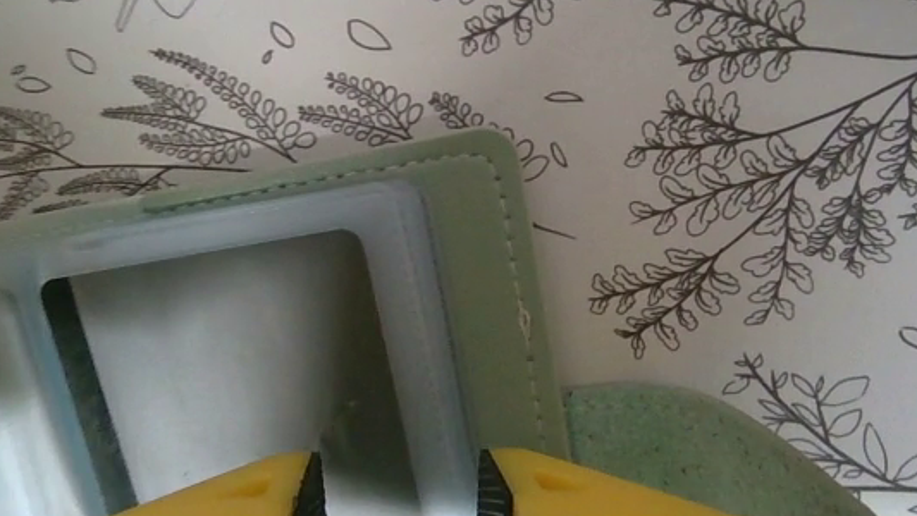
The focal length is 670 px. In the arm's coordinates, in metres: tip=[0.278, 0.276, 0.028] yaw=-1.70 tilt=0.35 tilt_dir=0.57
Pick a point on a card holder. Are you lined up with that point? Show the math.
Card holder: at (501, 279)
Where the gripper would land: (417, 444)
Gap right in the picture ≈ 0.012 m
Gap up in the picture ≈ 0.027 m
Picture right, in the arm's axes = (cos(yaw), sin(yaw)) = (cos(-1.70), sin(-1.70)) = (-0.129, -0.992)
Picture up, in the arm's axes = (-sin(yaw), cos(yaw)) = (0.992, -0.129)
Move = gap right × picture right + gap up × picture up = 0.012 × (-0.129, -0.992) + 0.027 × (0.992, -0.129) = (0.025, -0.015) m
Target = tip + move = (0.278, 0.276) + (0.025, -0.015) = (0.303, 0.261) m
Length of the move = √(0.025² + (-0.015)²) = 0.029 m
Lined up (within 0.02 m)? 0.029 ≥ 0.02, so no
